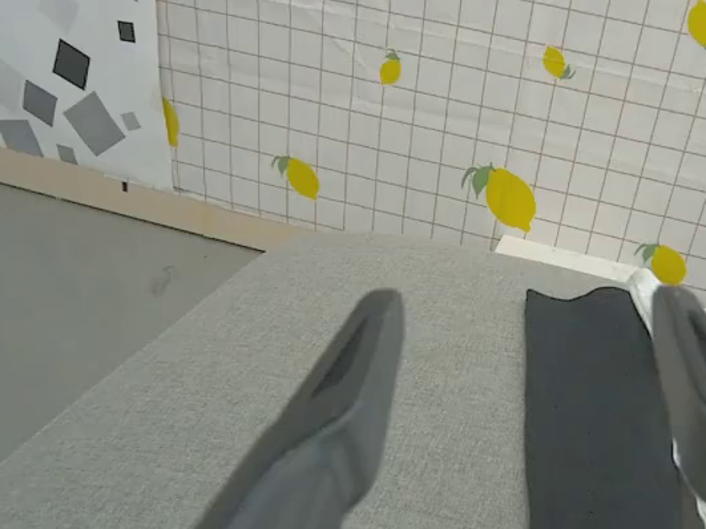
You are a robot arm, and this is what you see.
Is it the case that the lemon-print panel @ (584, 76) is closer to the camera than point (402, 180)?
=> yep
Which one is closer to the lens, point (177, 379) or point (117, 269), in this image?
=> point (177, 379)
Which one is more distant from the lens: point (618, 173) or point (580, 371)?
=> point (618, 173)
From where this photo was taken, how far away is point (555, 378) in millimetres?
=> approximately 340 mm
